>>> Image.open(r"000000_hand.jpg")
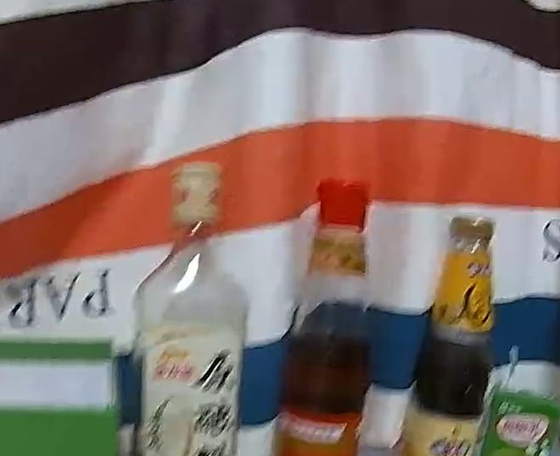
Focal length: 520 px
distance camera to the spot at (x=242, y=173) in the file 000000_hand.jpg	345 millimetres.
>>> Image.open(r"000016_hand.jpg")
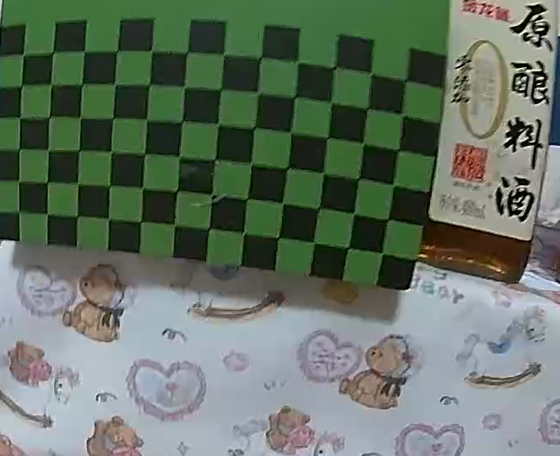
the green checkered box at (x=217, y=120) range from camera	187 millimetres.
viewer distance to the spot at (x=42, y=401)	227 millimetres.
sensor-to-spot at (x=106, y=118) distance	186 millimetres.
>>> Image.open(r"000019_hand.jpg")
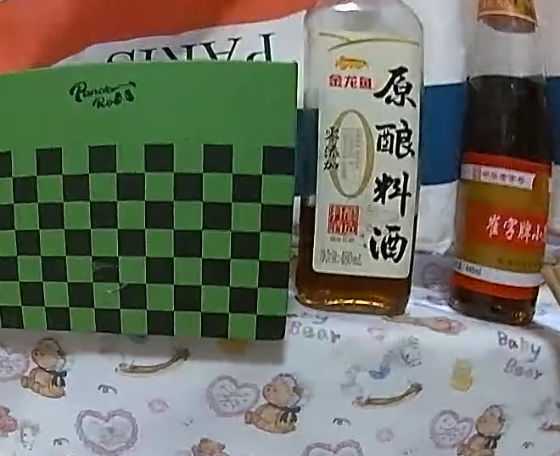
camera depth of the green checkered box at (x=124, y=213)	232 millimetres.
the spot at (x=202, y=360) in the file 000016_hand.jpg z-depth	223 millimetres.
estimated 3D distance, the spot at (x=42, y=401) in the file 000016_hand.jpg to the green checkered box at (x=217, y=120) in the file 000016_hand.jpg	160 millimetres.
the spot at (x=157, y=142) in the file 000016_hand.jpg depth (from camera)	188 millimetres.
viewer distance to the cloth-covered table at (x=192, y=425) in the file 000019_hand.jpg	269 millimetres.
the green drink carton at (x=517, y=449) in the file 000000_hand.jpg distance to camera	391 millimetres.
